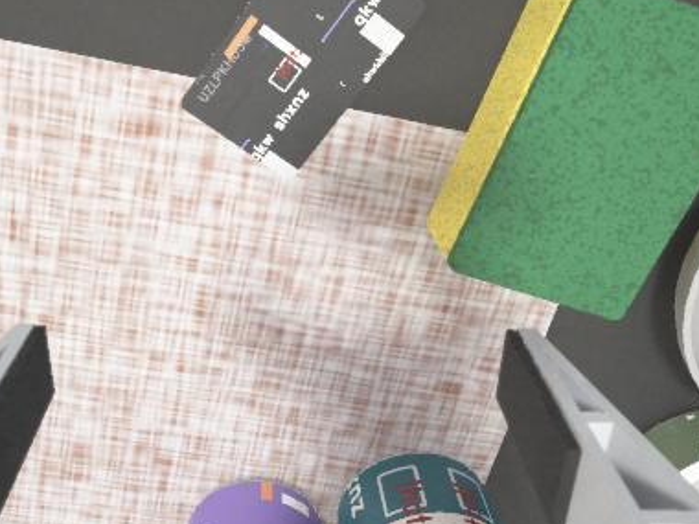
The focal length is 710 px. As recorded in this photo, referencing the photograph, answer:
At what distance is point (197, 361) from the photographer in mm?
319

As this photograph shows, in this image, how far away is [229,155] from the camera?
0.277 meters

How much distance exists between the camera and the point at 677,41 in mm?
238

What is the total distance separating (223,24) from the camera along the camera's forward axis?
254 millimetres

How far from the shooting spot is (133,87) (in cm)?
26.0

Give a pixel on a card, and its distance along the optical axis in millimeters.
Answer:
[302,48], 261 millimeters

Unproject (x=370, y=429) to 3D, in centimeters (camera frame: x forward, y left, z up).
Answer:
(34.8, -0.9, -7.8)

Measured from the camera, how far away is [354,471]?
1.177 ft

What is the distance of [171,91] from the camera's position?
0.860ft

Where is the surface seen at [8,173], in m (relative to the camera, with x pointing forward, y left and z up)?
(0.268, 0.135, 0.035)

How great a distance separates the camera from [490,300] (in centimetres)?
32.3

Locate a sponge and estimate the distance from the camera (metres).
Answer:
(595, 138), 0.250 metres
